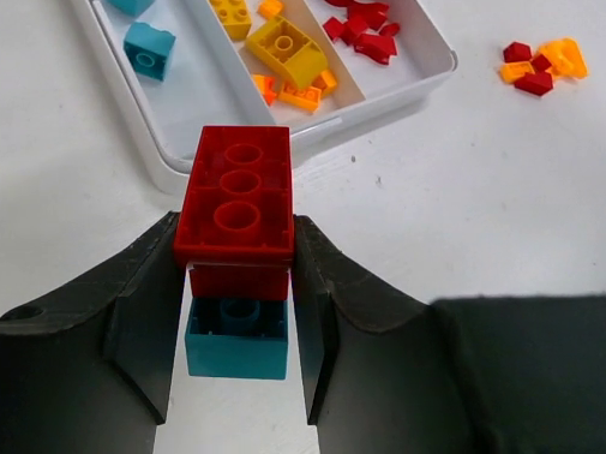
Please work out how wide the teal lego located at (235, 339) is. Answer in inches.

1.2 inches

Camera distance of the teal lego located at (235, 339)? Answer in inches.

5.4 inches

